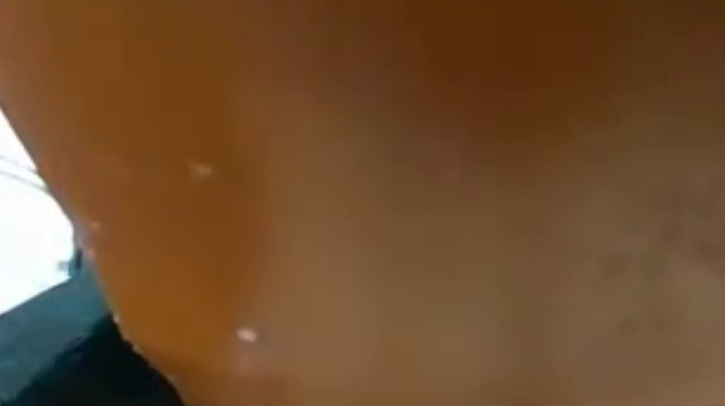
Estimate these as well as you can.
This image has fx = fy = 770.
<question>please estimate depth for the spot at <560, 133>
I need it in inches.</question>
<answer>2.0</answer>
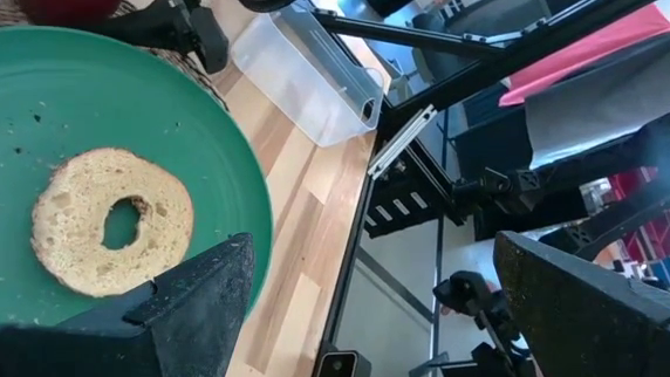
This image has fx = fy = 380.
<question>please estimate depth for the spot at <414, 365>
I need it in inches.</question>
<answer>79.6</answer>
